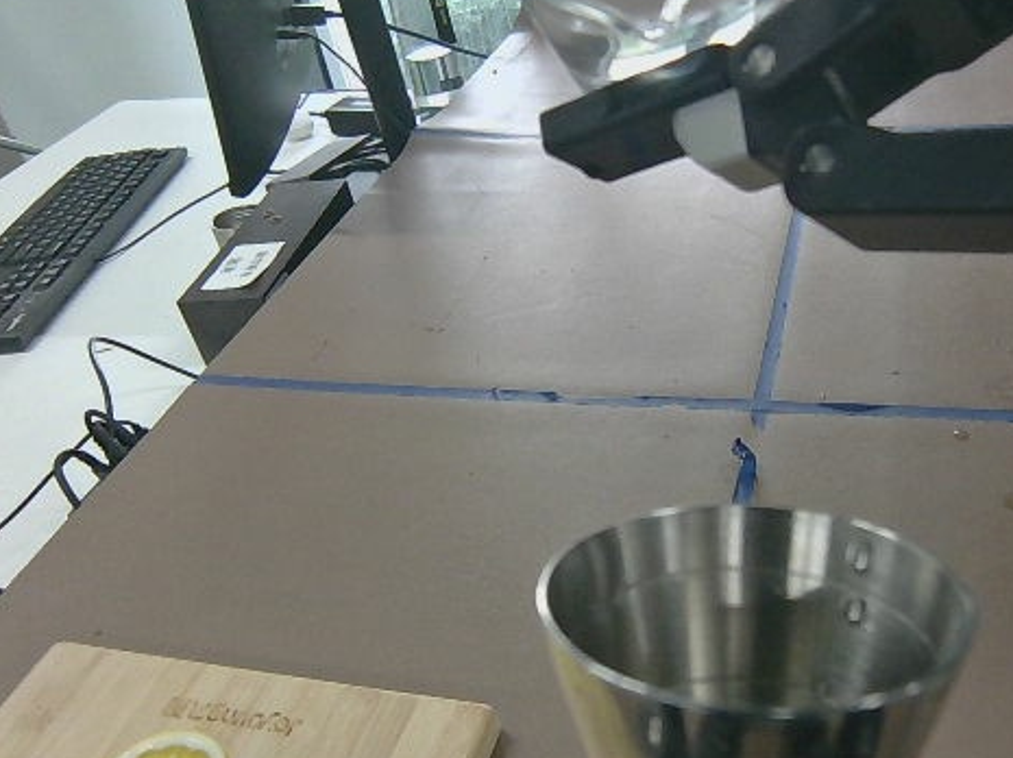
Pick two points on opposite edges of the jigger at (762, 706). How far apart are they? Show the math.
Actual size ≈ 6.9 cm
Edge pixels: (569, 706), (937, 706)
Size in the image = 937 - 569 = 368 px
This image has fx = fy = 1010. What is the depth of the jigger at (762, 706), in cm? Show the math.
Distance = focal length × actual size / size in the image = 1010 × 6.9 / 368 = 18.9 cm
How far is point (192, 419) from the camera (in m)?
0.674
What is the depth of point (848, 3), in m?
0.180
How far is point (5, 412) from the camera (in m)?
0.891
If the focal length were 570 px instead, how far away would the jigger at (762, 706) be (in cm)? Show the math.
Distance = focal length × actual size / size in the image = 570 × 6.9 / 368 = 10.7 cm
